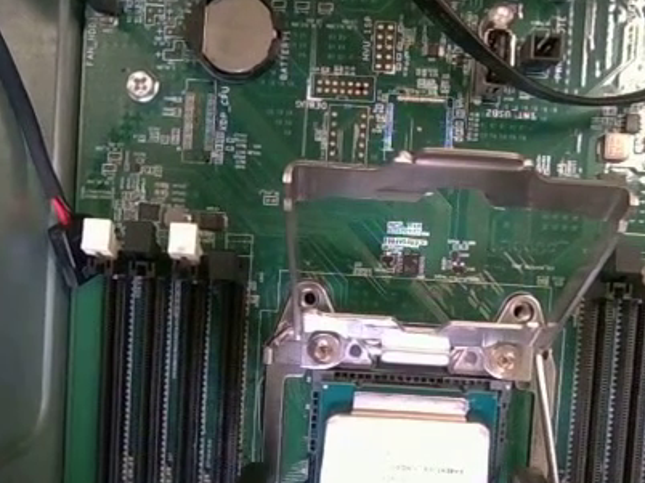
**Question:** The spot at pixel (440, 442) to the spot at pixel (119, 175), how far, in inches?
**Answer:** around 4.3 in

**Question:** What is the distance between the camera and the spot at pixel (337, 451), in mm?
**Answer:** around 155 mm

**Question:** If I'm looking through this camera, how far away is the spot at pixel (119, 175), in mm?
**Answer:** around 171 mm

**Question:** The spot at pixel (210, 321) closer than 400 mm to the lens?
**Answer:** yes

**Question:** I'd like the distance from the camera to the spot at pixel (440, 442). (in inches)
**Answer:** around 6.1 in

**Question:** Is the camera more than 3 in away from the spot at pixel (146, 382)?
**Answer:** yes

